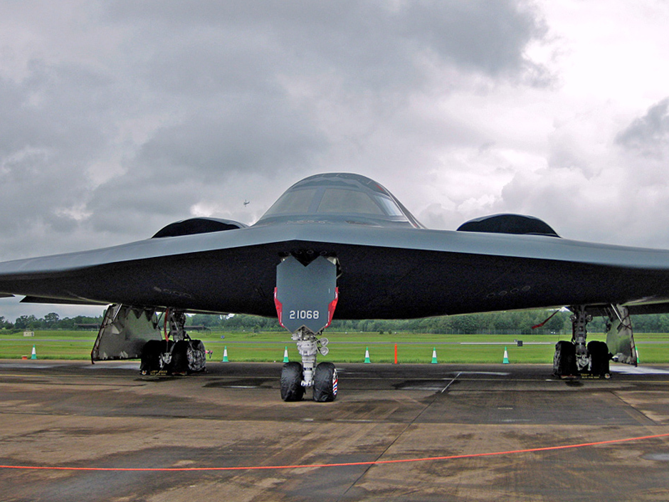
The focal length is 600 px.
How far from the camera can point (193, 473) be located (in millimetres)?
4907

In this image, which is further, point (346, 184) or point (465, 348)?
point (465, 348)

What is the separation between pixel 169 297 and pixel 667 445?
34.3 feet

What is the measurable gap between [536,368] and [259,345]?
26.6m

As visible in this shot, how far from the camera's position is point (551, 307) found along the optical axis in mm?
14662

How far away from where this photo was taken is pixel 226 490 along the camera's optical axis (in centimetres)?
435

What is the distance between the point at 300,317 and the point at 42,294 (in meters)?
10.4

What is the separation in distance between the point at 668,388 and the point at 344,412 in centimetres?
707

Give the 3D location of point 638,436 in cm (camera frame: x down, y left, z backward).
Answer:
(200, -327, -628)

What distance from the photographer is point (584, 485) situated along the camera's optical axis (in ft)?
14.0

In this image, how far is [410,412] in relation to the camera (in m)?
8.37

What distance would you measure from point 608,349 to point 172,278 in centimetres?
1063

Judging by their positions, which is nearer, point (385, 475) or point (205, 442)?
point (385, 475)

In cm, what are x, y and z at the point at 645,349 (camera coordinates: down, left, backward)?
(533, -1682, -3154)

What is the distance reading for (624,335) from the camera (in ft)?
51.1

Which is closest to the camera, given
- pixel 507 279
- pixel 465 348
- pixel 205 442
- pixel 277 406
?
pixel 205 442

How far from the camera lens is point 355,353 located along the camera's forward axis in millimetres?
30624

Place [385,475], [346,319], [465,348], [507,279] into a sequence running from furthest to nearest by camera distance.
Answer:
[465,348] → [346,319] → [507,279] → [385,475]

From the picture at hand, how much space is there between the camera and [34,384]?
12911mm

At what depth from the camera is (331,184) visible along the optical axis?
12.2m

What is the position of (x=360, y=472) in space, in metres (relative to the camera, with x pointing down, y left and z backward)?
(1.80, -0.21, -4.85)

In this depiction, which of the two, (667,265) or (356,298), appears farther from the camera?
(356,298)

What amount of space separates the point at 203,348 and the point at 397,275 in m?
8.04
